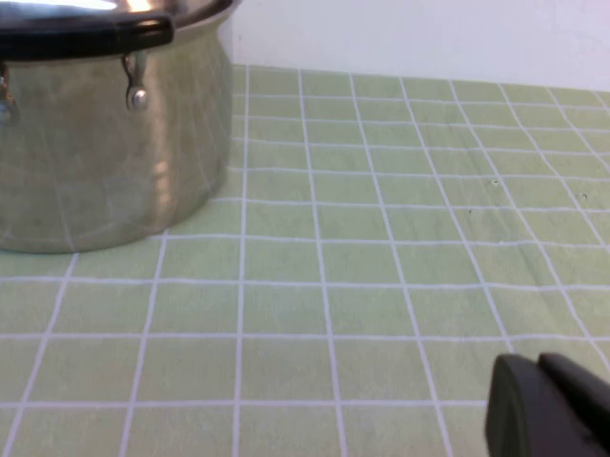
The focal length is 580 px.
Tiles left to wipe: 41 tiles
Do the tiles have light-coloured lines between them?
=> Yes, pale grout lines.
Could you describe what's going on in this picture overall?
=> A shiny metal pot with a black handle sits at the upper left on a surface of green tiles with pale grout lines. Most of the tiled surface is empty, and a dark gripper part pokes in at the lower right corner. A plain pale wall is visible at the top.
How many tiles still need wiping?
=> There are 41 tiles left to wipe.
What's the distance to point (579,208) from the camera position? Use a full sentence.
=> The camera sees point (579,208) at a depth of 431 mm.
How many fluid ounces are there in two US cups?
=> Two US cups hold 16 US fluid ounces.
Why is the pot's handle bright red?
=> It isn't red; the handle is black.
